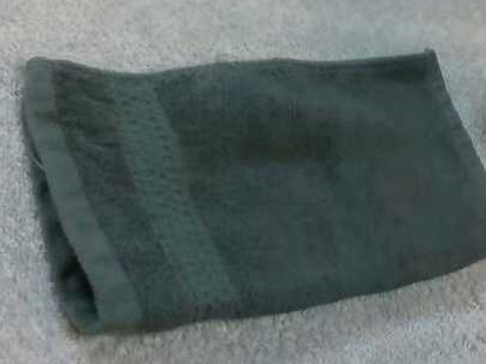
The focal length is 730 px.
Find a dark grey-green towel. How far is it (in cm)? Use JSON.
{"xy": [246, 188], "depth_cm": 37.2}
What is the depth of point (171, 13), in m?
0.379
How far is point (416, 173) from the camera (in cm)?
44.2
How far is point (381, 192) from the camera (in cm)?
42.3
